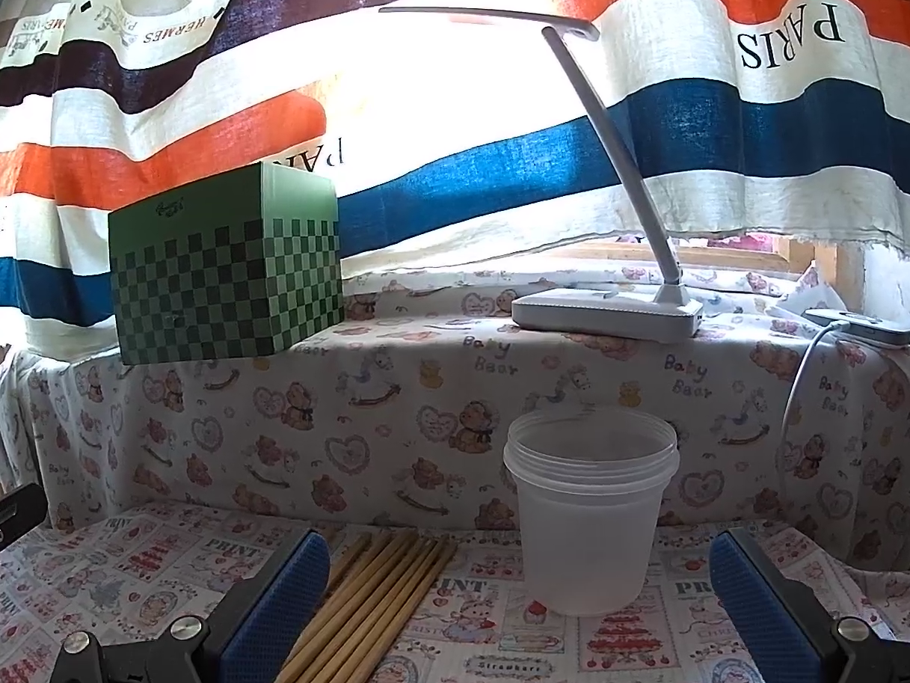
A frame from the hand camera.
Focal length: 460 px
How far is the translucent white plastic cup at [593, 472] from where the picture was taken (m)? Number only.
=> 0.214
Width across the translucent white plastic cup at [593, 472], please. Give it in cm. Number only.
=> 7.6
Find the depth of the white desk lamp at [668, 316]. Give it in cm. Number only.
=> 27.3
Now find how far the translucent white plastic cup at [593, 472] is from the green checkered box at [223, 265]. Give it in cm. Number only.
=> 27.2
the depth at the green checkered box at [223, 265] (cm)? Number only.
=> 25.7
